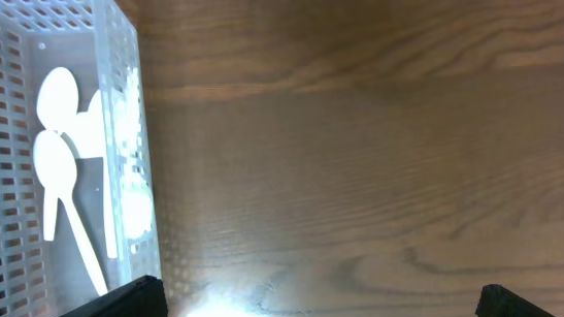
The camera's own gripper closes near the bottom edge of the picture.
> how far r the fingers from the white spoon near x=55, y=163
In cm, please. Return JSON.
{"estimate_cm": 34.3}
